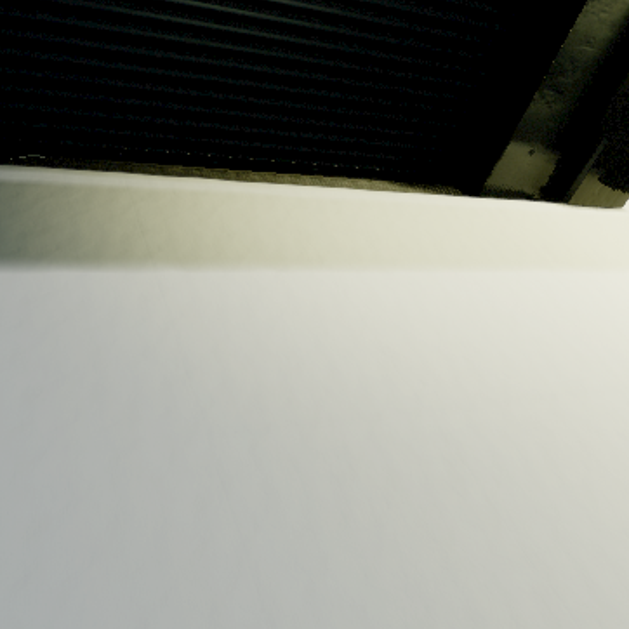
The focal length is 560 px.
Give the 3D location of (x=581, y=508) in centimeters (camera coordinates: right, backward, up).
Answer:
(125, -303, -92)

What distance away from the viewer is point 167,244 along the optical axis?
360 centimetres

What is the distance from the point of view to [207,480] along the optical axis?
2.38 metres

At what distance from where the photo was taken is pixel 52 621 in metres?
1.77

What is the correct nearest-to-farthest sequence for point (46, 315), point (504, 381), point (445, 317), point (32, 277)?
1. point (46, 315)
2. point (32, 277)
3. point (504, 381)
4. point (445, 317)

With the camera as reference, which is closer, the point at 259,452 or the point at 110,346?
the point at 259,452

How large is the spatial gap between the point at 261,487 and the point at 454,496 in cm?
94

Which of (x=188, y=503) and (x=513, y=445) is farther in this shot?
(x=513, y=445)

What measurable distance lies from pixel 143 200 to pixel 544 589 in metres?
3.23

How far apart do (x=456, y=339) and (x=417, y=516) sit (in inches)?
57.9

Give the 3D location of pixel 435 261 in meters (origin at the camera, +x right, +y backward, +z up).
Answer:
(0.92, -4.59, 0.44)

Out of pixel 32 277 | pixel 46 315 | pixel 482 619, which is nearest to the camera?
pixel 482 619

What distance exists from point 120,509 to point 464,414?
1939mm

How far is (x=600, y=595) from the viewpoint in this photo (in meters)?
2.68

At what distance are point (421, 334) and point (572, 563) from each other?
56.9 inches

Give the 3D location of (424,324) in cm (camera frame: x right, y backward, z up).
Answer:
(69, -384, -5)

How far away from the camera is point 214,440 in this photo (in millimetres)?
2535

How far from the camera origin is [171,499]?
7.36 feet

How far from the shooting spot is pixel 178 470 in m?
2.37

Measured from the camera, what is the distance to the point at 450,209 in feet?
18.1

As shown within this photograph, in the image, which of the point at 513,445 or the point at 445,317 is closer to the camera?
the point at 513,445

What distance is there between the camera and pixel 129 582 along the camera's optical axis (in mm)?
1959

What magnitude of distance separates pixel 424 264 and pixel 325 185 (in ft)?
4.94
